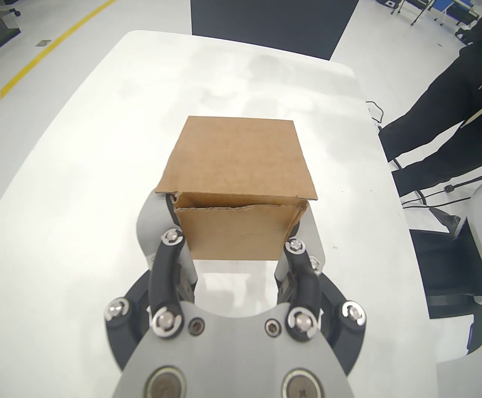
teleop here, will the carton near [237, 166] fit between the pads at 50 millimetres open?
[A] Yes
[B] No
[B] No
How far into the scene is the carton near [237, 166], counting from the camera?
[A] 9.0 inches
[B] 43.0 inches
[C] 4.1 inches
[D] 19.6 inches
[C] 4.1 inches
